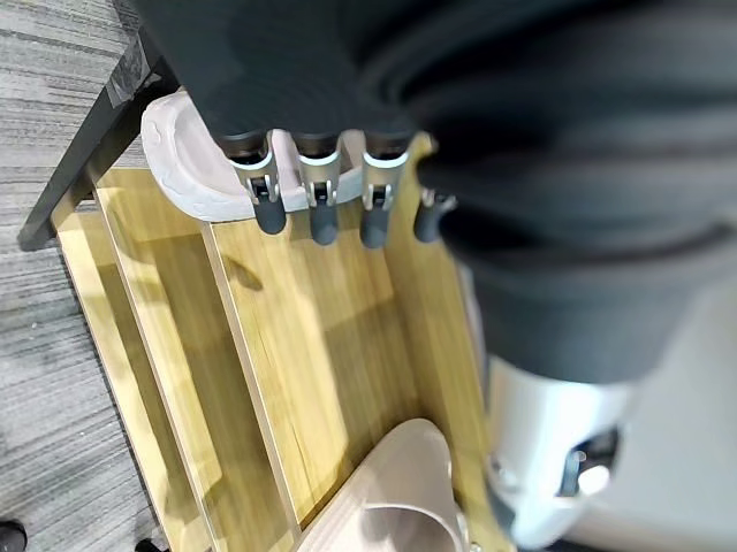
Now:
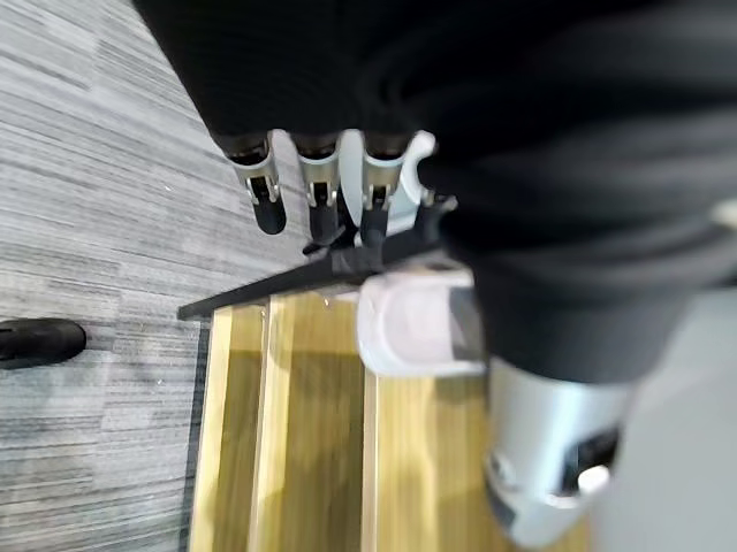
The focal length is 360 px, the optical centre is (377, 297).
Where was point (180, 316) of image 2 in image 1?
[23, 247]
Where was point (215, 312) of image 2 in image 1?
[58, 229]
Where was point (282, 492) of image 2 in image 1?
[196, 385]
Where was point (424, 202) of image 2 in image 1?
on the gripper
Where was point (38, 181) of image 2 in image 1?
out of view
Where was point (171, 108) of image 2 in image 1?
out of view
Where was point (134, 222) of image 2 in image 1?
out of view
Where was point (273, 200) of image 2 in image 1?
on the gripper
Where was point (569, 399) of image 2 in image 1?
on the gripper
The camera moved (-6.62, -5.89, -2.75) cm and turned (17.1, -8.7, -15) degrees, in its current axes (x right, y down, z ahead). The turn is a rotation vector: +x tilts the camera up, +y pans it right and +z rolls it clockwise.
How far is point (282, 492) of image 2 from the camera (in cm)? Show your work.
Match in image 1: (196, 385)
Lens distortion: small
With the camera's turn undone = (196, 385) rotated by (-17.1, 8.7, 15) degrees = (215, 452)
Parallax in x = 215 - 282 = -67 px
Pixels from centre = 215 - 377 = -162 px
Depth = (focal length * move right - pixels from centre * move ahead) / parallax = (360 * (-6.62) - (-162) * (-2.75)) / (-67) = (-2383.2 - 445.5) / (-67) = -2828.7 / (-67) = 42.2 cm
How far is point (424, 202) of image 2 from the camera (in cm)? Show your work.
Match in image 1: it moves with the camera, so can't triangulate
Estimated depth ≈ 13.3 cm
